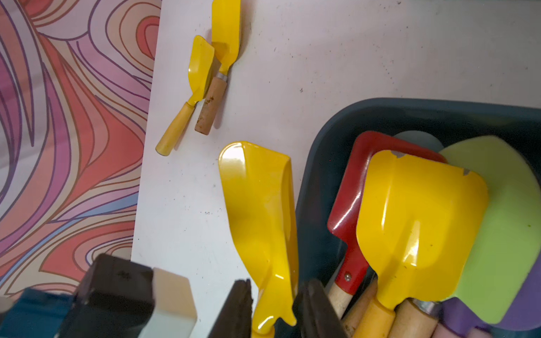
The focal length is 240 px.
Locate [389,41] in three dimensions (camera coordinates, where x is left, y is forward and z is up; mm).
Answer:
(-111, 209, 110)

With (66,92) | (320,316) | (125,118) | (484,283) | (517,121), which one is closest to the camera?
(320,316)

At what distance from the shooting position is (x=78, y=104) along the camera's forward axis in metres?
0.511

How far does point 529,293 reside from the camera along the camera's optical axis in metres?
0.129

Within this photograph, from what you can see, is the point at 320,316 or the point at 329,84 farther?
the point at 329,84

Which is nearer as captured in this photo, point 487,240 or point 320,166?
point 487,240

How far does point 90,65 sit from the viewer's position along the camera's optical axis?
1.681ft

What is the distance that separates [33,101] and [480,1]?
0.672m

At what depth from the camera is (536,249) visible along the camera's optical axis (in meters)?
0.115

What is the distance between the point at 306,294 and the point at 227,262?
0.938 feet

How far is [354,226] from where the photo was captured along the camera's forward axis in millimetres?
190

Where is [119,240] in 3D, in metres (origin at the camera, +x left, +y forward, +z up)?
(0.378, 0.620, -0.166)

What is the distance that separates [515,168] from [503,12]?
11.6 cm

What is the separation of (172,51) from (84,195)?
0.356 metres

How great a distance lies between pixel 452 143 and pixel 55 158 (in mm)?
660

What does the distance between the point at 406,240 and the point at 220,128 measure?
11.60 inches

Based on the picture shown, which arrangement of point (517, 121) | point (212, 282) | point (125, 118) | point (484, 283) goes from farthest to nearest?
point (125, 118) > point (212, 282) > point (484, 283) > point (517, 121)

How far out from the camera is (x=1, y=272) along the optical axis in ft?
1.560

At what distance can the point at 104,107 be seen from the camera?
0.544 m

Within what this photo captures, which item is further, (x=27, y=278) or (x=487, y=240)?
(x=27, y=278)

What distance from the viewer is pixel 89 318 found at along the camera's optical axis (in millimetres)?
97

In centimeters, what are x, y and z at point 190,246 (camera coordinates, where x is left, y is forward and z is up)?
(13.3, 41.2, -12.1)

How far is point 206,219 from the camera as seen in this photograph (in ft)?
1.270
